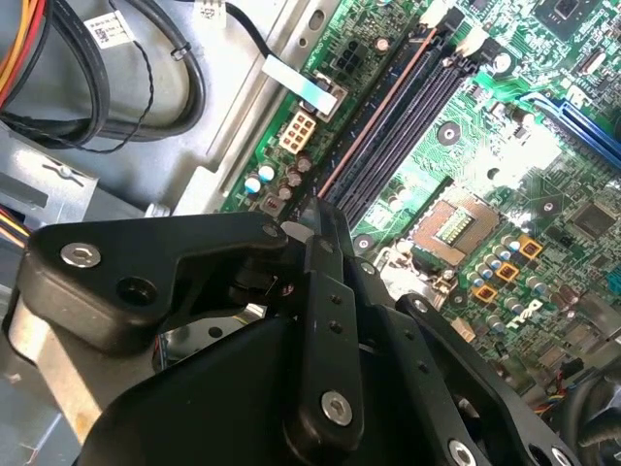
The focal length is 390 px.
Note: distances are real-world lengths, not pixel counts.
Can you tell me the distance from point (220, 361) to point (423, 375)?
4.1 centimetres

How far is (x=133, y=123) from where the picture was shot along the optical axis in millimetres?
195

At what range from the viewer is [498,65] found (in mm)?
181

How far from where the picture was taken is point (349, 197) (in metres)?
0.205

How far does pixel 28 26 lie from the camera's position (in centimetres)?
13.7

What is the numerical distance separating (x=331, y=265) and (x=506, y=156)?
0.142 meters

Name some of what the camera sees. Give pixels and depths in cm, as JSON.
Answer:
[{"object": "ram", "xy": [374, 121], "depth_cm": 18.4}]

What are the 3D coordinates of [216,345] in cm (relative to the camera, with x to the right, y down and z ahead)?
(-1.8, 2.2, 7.5)

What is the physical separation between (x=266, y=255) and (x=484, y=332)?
19.7cm

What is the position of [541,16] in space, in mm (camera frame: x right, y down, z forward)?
(106, -99, 173)

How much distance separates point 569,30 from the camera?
6.92 inches

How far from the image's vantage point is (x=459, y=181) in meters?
0.207

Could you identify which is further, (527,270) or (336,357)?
(527,270)

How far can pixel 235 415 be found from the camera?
0.061 m

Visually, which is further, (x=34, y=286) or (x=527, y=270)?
(x=527, y=270)

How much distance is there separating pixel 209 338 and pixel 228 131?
14.3cm

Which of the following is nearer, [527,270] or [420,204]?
[420,204]

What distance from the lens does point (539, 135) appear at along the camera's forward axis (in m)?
0.197
